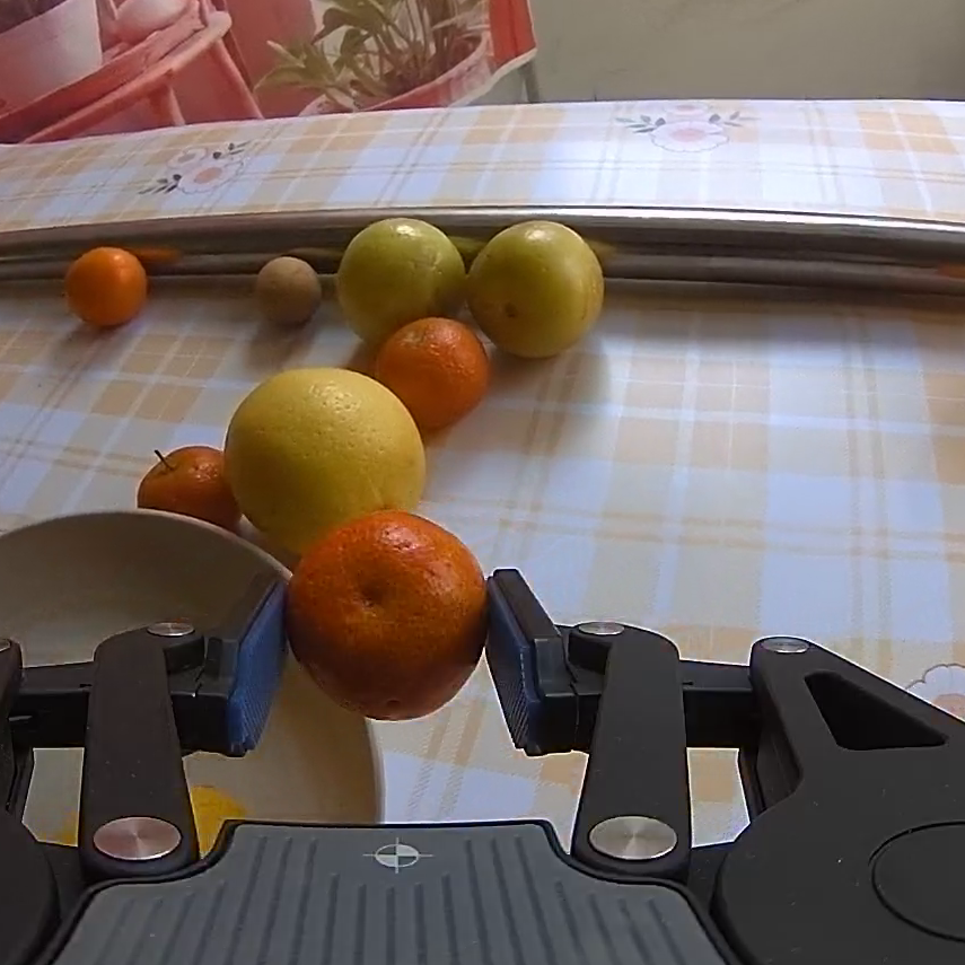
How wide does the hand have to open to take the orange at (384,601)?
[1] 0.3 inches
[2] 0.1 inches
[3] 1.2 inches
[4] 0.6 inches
[3]
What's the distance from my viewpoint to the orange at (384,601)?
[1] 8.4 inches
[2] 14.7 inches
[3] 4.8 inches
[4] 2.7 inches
[3]
